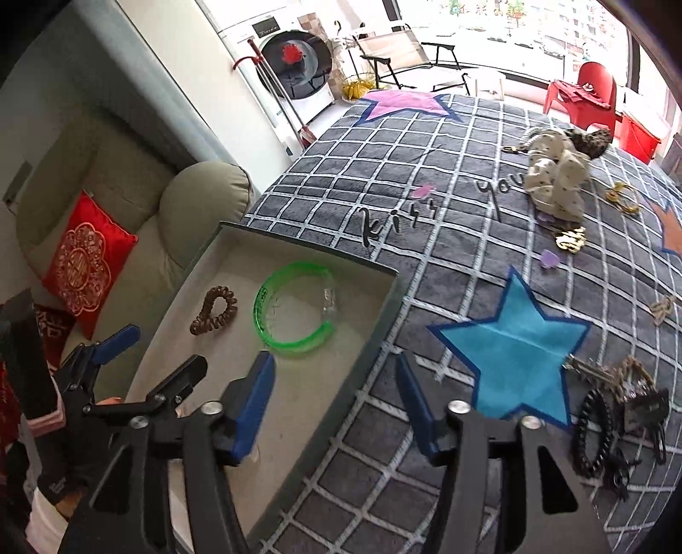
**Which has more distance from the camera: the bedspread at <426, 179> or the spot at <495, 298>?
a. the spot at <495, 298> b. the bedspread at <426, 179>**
b

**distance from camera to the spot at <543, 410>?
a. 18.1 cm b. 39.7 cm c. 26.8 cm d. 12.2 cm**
d

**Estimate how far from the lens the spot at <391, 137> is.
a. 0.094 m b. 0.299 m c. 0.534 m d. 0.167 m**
b

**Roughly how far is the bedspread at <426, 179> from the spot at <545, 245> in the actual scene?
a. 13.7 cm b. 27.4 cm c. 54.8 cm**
a

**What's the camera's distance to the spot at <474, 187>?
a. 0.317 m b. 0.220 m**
b

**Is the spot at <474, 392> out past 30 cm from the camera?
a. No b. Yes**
a

